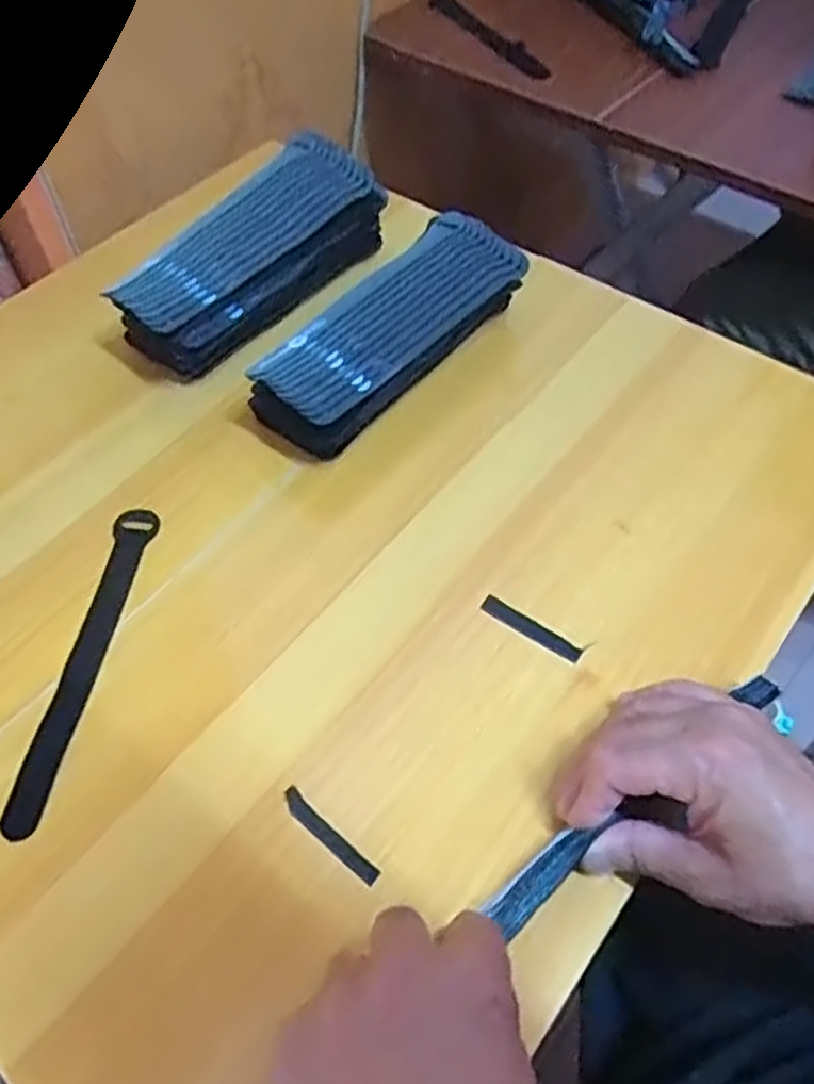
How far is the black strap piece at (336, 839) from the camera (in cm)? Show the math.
Edge pixels: (284, 792), (375, 882)
Actual size ≈ 6.1 cm
Apparent size = √((375 − 284)² + (882 − 792)²) = 128 px
Focal length ≈ 820 px
Depth = focal length × actual size ÷ apparent size = 820 × 6.1 ÷ 128 = 39.1 cm
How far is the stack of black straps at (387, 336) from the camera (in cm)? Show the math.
Edge pixels: (271, 430), (498, 234)
Actual size ≈ 19.9 cm
Apparent size = √((498 − 271)² + (430 − 234)²) = 300 px
Depth = focal length × actual size ÷ apparent size = 820 × 19.9 ÷ 300 = 54.4 cm
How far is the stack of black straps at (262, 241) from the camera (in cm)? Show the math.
Edge pixels: (142, 354), (368, 169)
Actual size ≈ 20.7 cm
Apparent size = √((368 − 142)² + (354 − 169)²) = 292 px
Depth = focal length × actual size ÷ apparent size = 820 × 20.7 ÷ 292 = 58.1 cm
